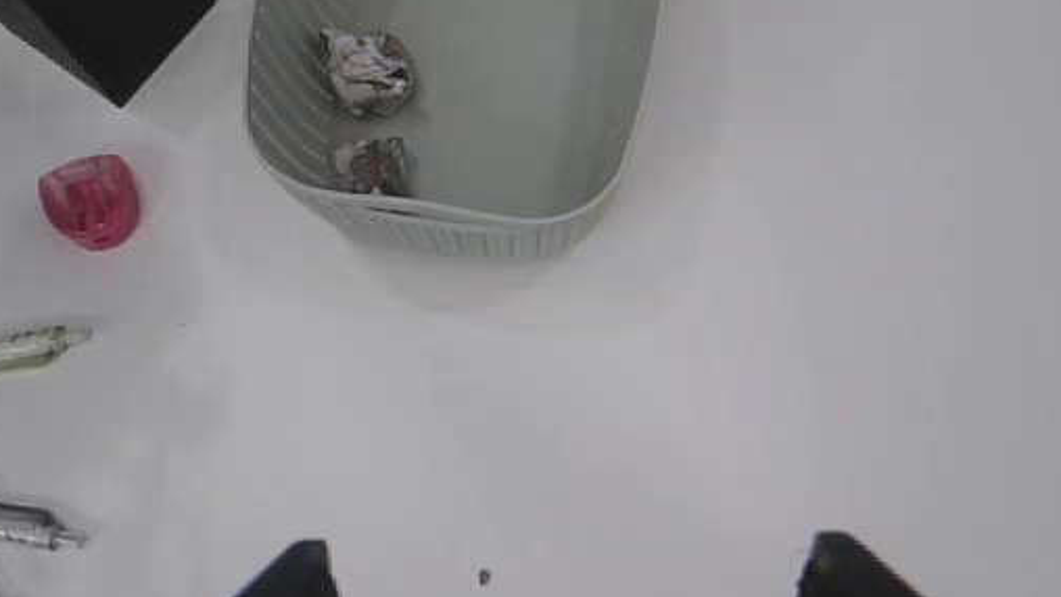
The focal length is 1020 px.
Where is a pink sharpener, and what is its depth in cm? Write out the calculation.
Pixel: (90, 197)
Edges: (78, 162), (107, 249)
Span in pixels = √((107 − 78)² + (249 − 162)²) = 92 px
Real span ≈ 4.2 cm
Depth = focal length × real span ÷ span in pixels = 1020 × 4.2 ÷ 92 = 46.6 cm
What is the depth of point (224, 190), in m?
0.479
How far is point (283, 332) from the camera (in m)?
0.464
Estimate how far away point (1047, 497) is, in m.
0.454
